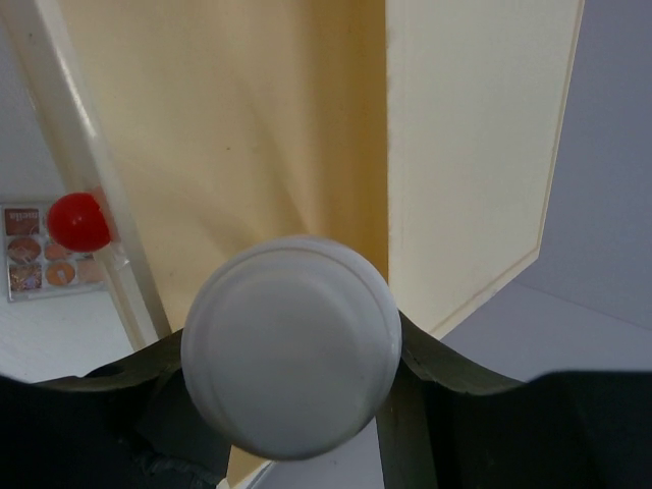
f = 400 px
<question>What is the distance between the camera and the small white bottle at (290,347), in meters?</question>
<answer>0.074</answer>
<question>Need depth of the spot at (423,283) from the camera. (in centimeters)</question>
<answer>19.8</answer>
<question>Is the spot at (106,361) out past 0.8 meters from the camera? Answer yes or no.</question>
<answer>No</answer>
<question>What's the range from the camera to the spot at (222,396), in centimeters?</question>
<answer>7.3</answer>
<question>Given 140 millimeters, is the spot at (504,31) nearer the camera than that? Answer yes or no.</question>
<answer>No</answer>
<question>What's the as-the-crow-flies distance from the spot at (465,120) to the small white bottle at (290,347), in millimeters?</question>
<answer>146</answer>
